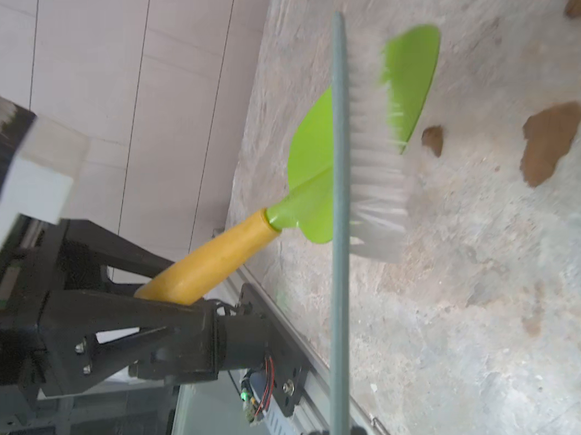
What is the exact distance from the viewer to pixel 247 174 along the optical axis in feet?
2.095

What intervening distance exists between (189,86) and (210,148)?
104mm

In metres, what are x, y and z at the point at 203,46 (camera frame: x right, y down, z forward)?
(-0.143, -0.269, 0.661)

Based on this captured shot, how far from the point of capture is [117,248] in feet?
0.834

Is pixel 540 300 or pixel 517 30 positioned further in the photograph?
pixel 517 30

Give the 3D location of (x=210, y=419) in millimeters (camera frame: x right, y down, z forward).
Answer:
(-137, 332, 655)

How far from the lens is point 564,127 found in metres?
0.194

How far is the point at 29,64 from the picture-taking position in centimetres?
59.0

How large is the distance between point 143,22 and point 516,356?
66.3 centimetres

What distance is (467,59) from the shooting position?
263 mm

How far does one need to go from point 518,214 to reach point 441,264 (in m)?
0.066

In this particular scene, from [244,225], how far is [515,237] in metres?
0.167

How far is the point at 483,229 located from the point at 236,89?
561mm

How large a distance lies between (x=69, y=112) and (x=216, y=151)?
22.5 cm

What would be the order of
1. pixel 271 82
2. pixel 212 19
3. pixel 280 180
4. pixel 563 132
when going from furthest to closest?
pixel 212 19 → pixel 271 82 → pixel 280 180 → pixel 563 132

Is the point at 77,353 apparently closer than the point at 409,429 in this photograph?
Yes

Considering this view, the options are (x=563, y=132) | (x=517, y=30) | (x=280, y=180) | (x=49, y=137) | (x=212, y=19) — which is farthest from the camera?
(x=212, y=19)

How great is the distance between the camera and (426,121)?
0.957 ft

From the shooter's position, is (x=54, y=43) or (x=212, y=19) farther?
(x=212, y=19)

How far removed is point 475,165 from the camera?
0.803 ft

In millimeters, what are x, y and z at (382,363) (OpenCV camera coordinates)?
(80, 117, 304)

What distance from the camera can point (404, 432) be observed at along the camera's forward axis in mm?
273

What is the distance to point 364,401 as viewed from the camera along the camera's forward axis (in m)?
0.317
